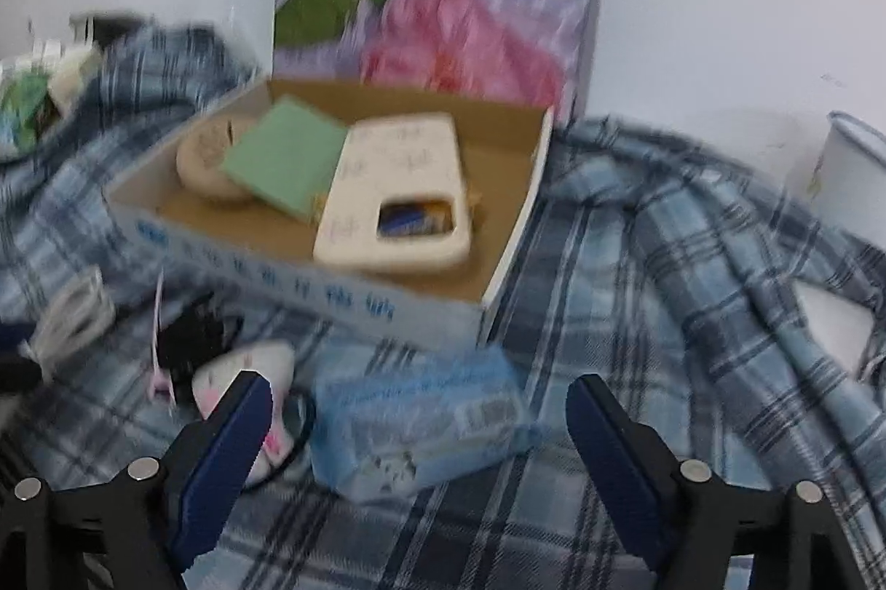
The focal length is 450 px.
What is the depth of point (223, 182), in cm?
25.5
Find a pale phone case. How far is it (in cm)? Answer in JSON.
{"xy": [406, 158], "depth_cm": 25.1}
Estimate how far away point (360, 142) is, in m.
0.274
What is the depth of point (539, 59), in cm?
30.0
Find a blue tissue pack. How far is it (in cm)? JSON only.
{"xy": [394, 433], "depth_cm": 13.5}
